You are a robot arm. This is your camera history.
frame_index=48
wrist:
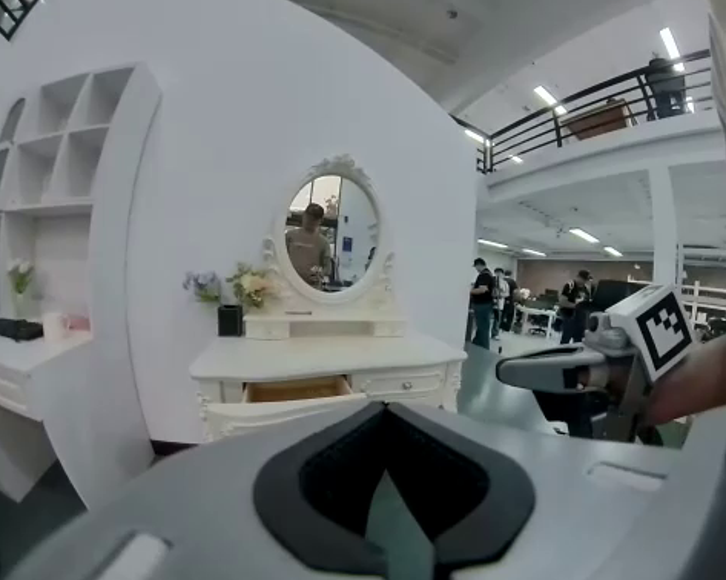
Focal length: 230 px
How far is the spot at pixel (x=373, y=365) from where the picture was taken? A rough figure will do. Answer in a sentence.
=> From the viewpoint of this photo, the spot at pixel (x=373, y=365) is 76 cm away.
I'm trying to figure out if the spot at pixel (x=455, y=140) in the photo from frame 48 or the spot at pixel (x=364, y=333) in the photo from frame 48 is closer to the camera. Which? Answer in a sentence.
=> Checking the spot at pixel (x=455, y=140) in the photo from frame 48 against the spot at pixel (x=364, y=333) in the photo from frame 48, the one with less depth is the spot at pixel (x=364, y=333) in the photo from frame 48.
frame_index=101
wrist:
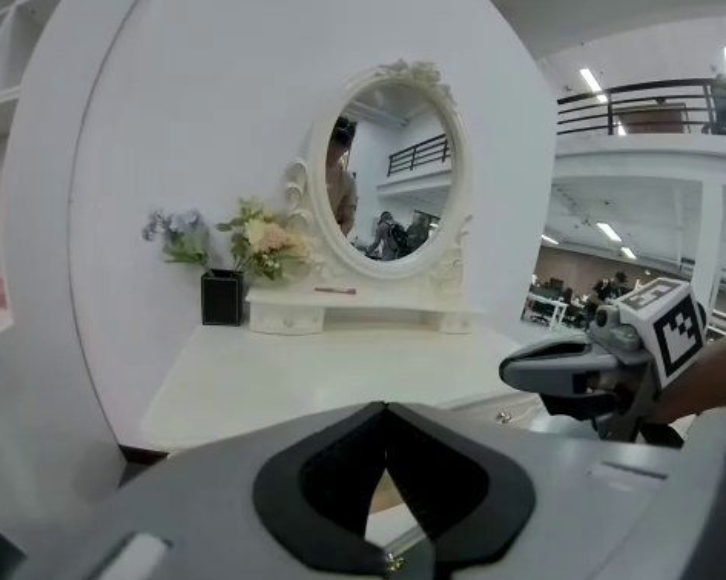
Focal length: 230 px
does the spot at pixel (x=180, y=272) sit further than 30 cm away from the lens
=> Yes.
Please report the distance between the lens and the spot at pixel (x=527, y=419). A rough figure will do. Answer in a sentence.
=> Judging by eye, the spot at pixel (x=527, y=419) is 53 cm from the camera.
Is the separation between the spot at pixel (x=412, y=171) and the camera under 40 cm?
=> No.
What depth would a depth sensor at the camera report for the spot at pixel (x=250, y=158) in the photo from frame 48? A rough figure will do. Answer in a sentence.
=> From where the picture was taken, the spot at pixel (x=250, y=158) in the photo from frame 48 is about 94 cm away.
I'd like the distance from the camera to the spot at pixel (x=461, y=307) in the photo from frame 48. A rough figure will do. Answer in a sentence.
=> Judging by eye, the spot at pixel (x=461, y=307) in the photo from frame 48 is 139 cm from the camera.
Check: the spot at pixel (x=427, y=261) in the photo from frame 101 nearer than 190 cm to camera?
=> Yes.
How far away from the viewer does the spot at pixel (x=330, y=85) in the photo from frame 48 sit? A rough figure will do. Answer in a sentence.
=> The spot at pixel (x=330, y=85) in the photo from frame 48 is at a depth of 101 cm.
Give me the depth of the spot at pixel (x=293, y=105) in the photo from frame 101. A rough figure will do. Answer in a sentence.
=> The distance from the camera to the spot at pixel (x=293, y=105) in the photo from frame 101 is 52 cm.
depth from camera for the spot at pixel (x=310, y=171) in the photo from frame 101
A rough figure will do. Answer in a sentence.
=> The spot at pixel (x=310, y=171) in the photo from frame 101 appears at a camera distance of 56 cm.
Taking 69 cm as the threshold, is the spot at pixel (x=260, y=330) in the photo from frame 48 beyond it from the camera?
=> Yes.
